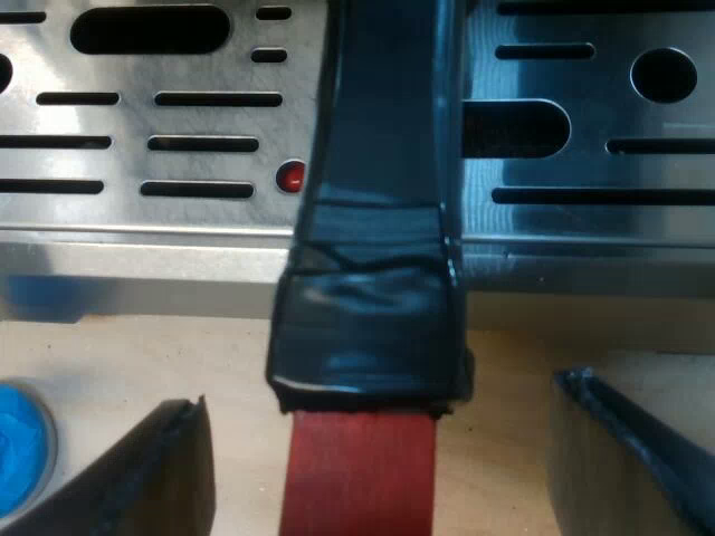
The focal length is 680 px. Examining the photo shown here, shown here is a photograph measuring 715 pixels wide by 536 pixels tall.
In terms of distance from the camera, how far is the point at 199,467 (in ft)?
0.36

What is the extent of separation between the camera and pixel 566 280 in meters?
0.20

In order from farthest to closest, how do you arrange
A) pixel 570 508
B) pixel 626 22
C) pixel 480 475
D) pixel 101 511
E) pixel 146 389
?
pixel 146 389
pixel 480 475
pixel 626 22
pixel 570 508
pixel 101 511

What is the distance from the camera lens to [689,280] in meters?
0.19

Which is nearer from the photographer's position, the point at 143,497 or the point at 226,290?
the point at 143,497

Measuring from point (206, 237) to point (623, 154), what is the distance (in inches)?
5.02

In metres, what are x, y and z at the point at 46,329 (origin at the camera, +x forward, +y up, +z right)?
(0.269, -0.020, -0.126)

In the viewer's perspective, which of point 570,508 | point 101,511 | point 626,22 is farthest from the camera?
point 626,22

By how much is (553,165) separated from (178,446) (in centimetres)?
14.4

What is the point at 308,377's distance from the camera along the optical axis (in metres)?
0.09

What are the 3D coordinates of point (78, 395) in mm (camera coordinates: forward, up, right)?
(261, -44, -109)

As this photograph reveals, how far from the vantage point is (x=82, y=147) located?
0.734 feet

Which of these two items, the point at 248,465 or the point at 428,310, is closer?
the point at 428,310

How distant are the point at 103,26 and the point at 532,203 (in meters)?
0.16

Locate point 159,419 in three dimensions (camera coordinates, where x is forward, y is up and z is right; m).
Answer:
(0.105, -0.021, -0.032)

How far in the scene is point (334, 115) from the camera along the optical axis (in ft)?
0.32

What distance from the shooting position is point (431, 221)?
0.297 feet

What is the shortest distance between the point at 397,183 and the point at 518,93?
0.436 ft

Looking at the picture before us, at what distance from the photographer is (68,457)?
0.838ft

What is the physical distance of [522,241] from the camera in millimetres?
198

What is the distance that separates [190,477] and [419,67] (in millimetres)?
70

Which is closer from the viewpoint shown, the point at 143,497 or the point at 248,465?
the point at 143,497
